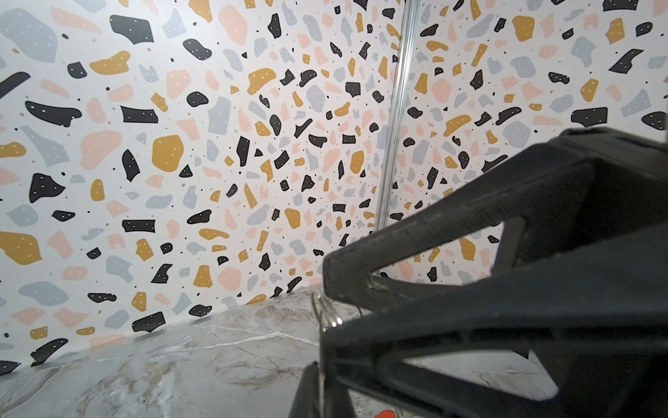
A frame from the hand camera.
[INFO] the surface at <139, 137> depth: 51cm
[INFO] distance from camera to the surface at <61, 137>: 44cm
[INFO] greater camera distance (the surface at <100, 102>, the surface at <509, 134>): the surface at <509, 134>
